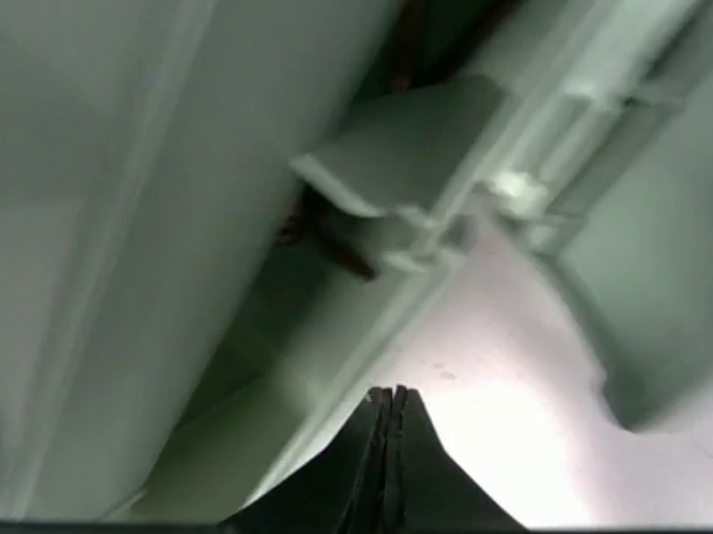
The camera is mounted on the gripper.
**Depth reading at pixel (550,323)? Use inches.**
~8.9 inches

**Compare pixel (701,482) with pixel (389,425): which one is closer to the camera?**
Pixel (389,425)

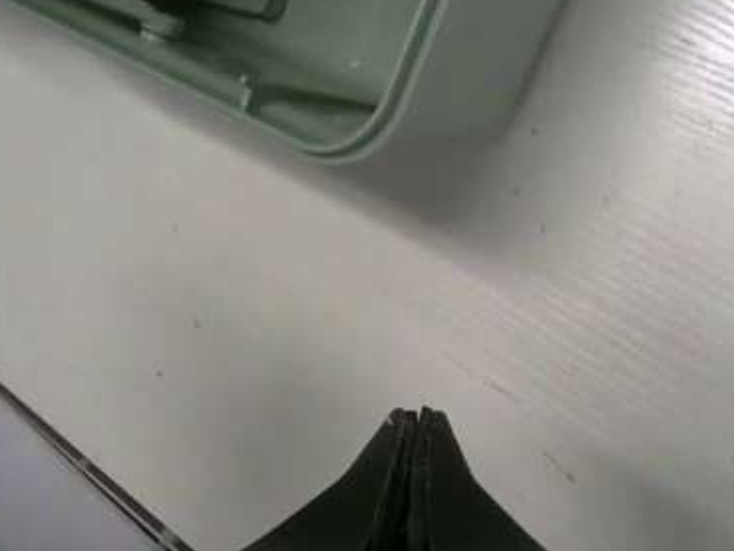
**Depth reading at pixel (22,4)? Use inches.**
~10.5 inches

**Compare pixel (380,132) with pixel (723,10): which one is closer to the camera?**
Pixel (380,132)

